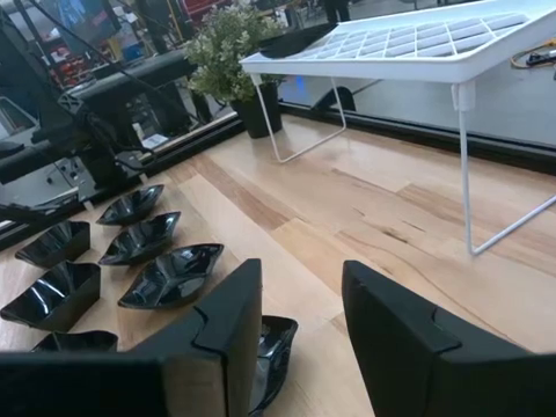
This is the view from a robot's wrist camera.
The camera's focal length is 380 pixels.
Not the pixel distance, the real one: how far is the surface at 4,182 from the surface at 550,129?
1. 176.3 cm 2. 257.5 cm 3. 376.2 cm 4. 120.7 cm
2
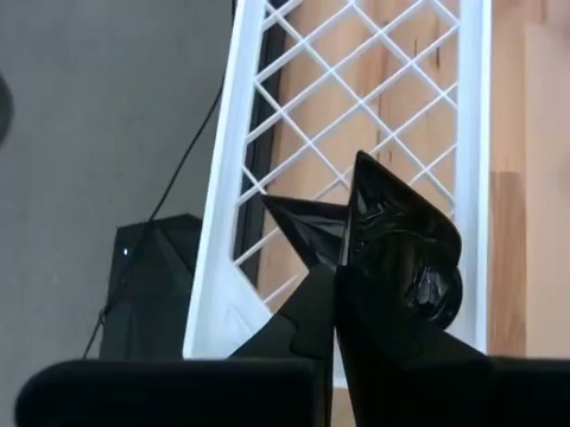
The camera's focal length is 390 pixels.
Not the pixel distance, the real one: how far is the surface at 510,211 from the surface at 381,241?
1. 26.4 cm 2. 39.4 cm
1
